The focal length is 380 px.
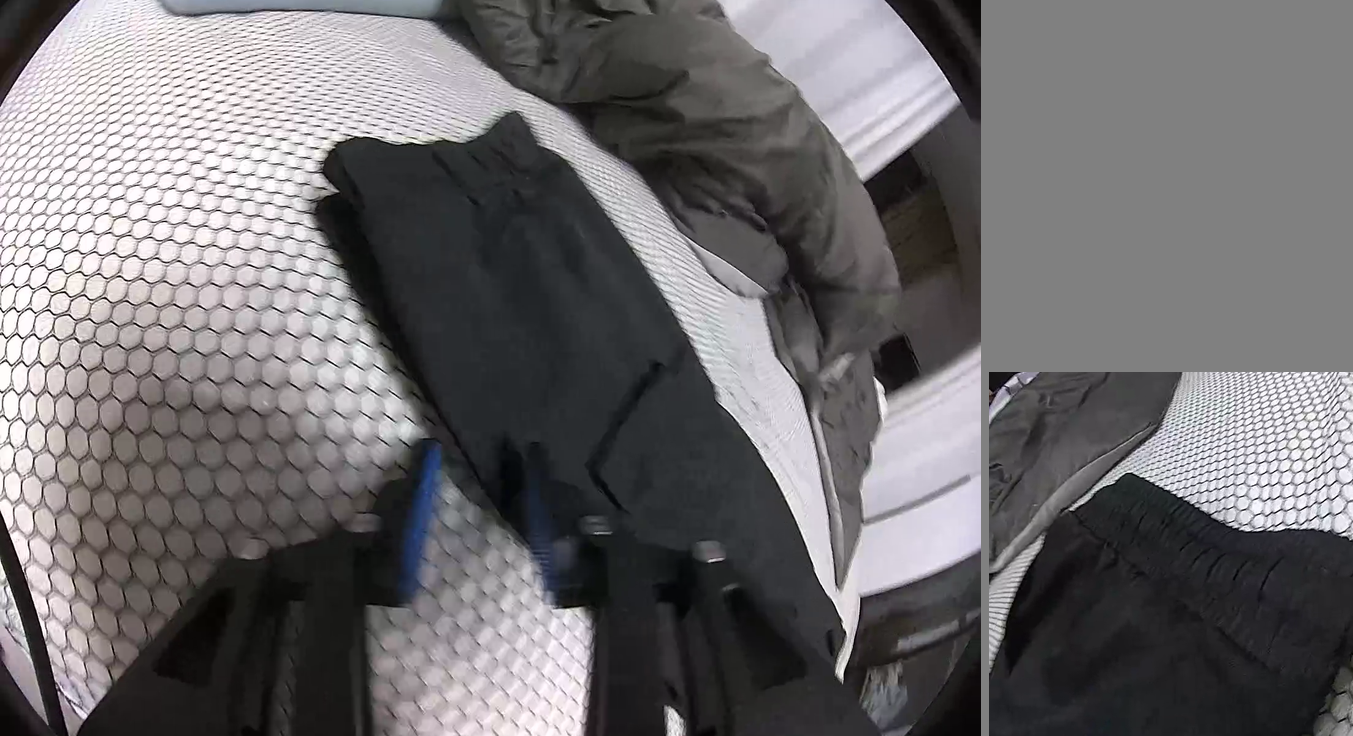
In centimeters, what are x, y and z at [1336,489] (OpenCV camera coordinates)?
(9.0, -4.1, 19.5)

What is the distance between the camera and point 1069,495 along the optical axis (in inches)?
19.60

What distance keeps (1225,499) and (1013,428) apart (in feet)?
2.44

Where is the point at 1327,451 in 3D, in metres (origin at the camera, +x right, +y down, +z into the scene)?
(0.095, -0.070, 0.218)

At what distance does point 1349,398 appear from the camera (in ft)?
0.76

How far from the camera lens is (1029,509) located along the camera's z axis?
1.862 feet

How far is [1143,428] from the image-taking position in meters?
0.44

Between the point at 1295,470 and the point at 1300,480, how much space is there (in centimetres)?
1.3

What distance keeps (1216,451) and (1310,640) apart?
22.2cm

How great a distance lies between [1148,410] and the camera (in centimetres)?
47.2

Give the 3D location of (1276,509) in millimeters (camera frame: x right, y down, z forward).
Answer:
(62, -29, 221)

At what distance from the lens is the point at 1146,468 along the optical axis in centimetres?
38.8

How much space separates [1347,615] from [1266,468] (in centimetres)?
15.3

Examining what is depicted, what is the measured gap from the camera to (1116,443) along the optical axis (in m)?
0.46

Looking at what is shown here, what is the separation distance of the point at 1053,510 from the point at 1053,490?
30 mm

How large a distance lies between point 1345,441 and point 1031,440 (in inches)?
27.01

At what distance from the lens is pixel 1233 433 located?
31.2 cm

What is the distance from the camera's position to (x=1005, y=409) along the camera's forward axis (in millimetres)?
881
